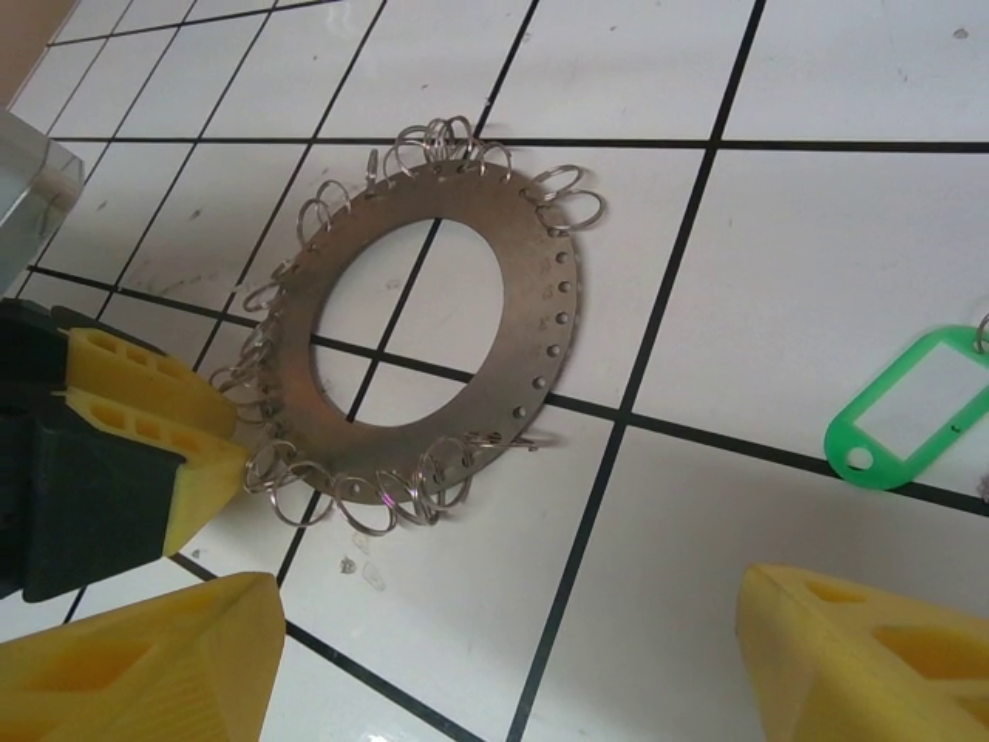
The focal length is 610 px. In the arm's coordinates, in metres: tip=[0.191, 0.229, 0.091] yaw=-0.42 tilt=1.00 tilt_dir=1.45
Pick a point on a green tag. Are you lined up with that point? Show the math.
Green tag: pixel (912, 398)
Where the gripper would land if lowered straight down: (638, 635)
Error right in the image ≈ 0.076 m
Error up in the image ≈ 0.051 m
Image right, in the arm's axes = (cos(yaw), sin(yaw)) = (cos(-0.42), sin(-0.42)) = (0.913, -0.408)
Image up, in the arm's axes = (-sin(yaw), cos(yaw)) = (0.408, 0.913)
Move = error right × image right + error up × image up = 0.076 × (0.913, -0.408) + 0.051 × (0.408, 0.913) = (0.090, 0.016) m
Target = tip + move = (0.191, 0.229) + (0.090, 0.016) = (0.281, 0.245) m
Distance to move = √(0.090² + 0.016²) = 0.091 m
Lined up (within 0.02 m)? 0.091 ≥ 0.02, so no
